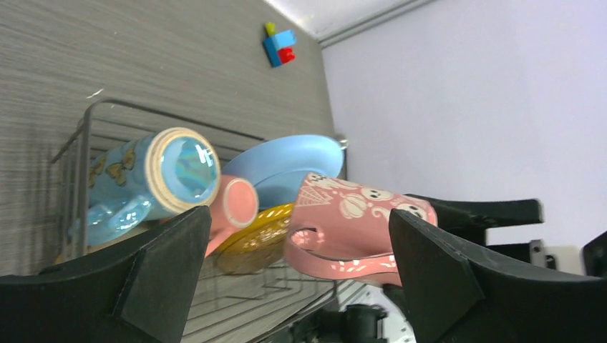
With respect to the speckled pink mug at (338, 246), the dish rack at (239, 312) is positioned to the left in the frame.
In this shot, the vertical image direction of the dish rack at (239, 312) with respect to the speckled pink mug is down.
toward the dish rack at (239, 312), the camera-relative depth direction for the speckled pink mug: farther
